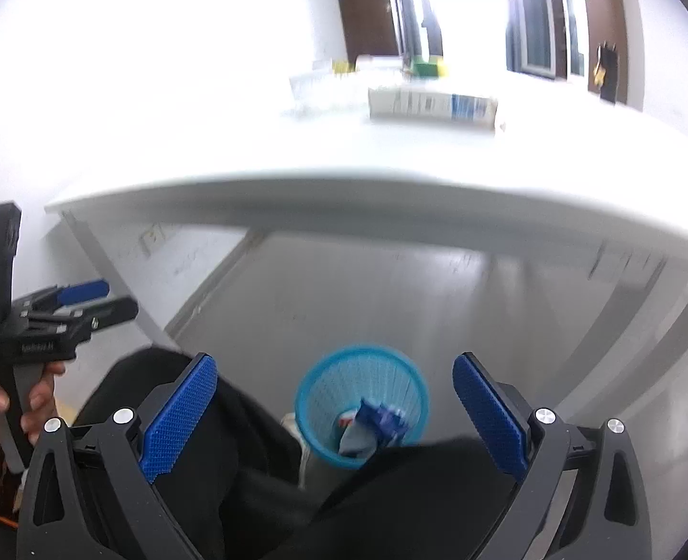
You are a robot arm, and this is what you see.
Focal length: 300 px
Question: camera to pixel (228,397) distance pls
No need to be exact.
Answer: roughly 36 centimetres

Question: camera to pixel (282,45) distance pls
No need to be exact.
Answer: roughly 125 centimetres

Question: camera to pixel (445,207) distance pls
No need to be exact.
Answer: roughly 15 centimetres

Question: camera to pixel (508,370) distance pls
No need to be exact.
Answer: roughly 75 centimetres

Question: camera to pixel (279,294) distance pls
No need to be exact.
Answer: roughly 112 centimetres

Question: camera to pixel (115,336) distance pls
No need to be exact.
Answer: roughly 76 centimetres

